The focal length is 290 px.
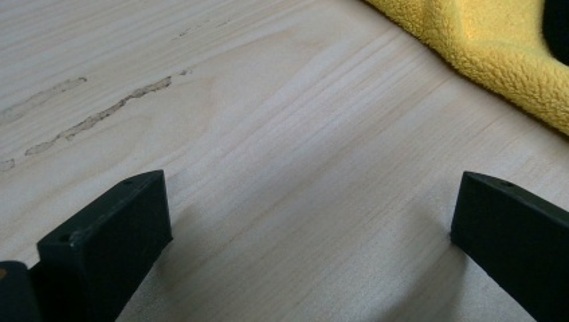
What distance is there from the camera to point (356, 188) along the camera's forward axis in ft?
0.349

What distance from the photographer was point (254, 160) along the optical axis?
4.38 inches

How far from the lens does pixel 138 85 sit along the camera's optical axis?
0.127 m

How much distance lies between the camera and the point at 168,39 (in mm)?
139

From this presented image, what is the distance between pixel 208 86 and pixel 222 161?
0.123 feet

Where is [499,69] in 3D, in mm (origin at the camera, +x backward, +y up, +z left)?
(-119, 38, -89)

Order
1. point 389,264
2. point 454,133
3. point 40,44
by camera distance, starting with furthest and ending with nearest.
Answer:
1. point 40,44
2. point 454,133
3. point 389,264

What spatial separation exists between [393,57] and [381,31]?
0.056 ft

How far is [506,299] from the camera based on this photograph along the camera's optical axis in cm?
9.0

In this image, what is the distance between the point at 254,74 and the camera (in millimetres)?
130

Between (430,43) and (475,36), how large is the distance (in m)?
0.018

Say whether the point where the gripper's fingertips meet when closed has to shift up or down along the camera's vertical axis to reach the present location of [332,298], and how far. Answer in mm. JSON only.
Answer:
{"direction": "down", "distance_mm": 35}

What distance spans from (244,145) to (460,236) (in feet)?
0.261

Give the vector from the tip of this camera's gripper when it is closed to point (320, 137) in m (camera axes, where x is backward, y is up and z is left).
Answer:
(-0.002, 0.017, -0.004)

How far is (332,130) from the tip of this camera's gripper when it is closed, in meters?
0.022

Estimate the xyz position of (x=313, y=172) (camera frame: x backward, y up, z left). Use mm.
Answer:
(-109, -4, -11)

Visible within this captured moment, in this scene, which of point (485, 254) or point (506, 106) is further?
point (506, 106)

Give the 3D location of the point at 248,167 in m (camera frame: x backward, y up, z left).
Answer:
(-0.110, -0.002, 0.013)

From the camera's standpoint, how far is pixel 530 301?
6.2 cm

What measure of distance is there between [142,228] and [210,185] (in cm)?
3.5

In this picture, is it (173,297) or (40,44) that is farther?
(40,44)

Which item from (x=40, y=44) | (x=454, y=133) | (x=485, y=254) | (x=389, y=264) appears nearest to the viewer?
(x=485, y=254)

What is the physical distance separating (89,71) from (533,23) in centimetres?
20.5

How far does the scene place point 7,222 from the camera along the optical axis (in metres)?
0.100

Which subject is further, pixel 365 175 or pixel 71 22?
pixel 71 22

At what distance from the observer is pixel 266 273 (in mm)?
94

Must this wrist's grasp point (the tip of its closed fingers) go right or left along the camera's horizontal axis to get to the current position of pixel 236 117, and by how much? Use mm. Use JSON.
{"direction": "left", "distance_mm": 29}
